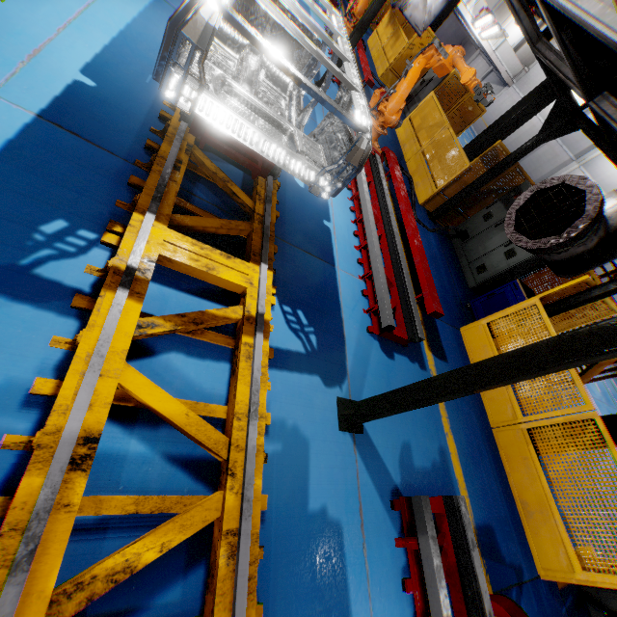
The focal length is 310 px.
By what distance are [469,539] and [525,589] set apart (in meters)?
1.91

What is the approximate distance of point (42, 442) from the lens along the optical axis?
1733 mm

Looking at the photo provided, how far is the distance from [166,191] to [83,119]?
1.13 m

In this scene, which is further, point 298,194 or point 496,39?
point 496,39

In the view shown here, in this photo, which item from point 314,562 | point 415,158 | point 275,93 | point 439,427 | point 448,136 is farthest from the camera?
point 415,158

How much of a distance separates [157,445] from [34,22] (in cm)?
452

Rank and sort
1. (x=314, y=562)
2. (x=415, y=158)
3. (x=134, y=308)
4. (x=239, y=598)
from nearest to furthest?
1. (x=239, y=598)
2. (x=134, y=308)
3. (x=314, y=562)
4. (x=415, y=158)

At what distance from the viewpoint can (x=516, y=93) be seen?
1050 inches

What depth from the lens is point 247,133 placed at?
279cm

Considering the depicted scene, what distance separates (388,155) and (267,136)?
16.5 feet

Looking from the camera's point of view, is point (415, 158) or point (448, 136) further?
point (415, 158)

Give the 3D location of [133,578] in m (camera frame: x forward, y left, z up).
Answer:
(1.88, 1.06, -1.64)

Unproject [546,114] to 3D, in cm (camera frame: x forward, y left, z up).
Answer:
(2391, -1842, 1505)

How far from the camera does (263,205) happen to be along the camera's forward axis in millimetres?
3928

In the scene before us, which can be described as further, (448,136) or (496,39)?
(496,39)

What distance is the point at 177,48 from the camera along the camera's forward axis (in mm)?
2143

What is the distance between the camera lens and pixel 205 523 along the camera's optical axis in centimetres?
208

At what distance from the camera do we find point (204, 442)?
7.55ft

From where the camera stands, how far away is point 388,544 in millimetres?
3100

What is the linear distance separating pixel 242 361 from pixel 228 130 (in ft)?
6.62

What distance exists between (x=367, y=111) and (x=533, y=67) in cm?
3510

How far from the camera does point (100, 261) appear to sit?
2.59 m

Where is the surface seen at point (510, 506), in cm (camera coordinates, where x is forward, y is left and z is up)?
(476, -312, -306)
